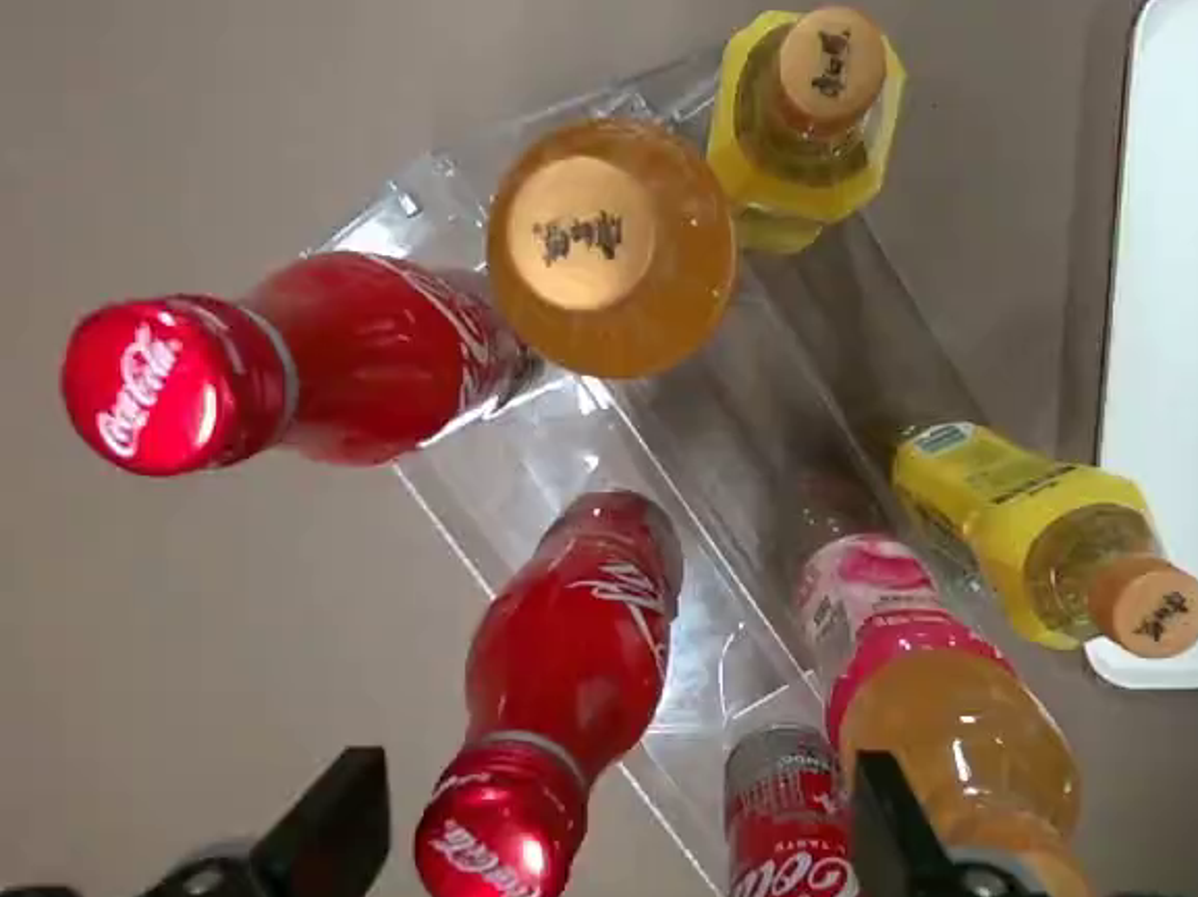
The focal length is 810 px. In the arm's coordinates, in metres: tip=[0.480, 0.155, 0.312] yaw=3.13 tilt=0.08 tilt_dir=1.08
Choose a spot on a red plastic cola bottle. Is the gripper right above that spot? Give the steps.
Red plastic cola bottle: at (563, 667)
Going straight down, the gripper lands at: (639, 695)
Error right in the image ≈ -0.016 m
Error up in the image ≈ 0.010 m
Image right, in the arm's axes = (cos(yaw), sin(yaw)) = (cos(3.13), sin(3.13)) = (-1.000, 0.012)
Image up, in the arm's axes = (-sin(yaw), cos(yaw)) = (-0.012, -1.000)
Move = error right * image right + error up * image up = -0.016 * (-1.000, 0.012) + 0.010 * (-0.012, -1.000) = (0.016, -0.010) m
New position = tip + move = (0.480, 0.155) + (0.016, -0.010) = (0.496, 0.145) m
Distance to move = sqrt(0.016^2 + (-0.010)^2) = 0.019 m
Lined up (within 0.02 m)? 0.019 < 0.02, so yes
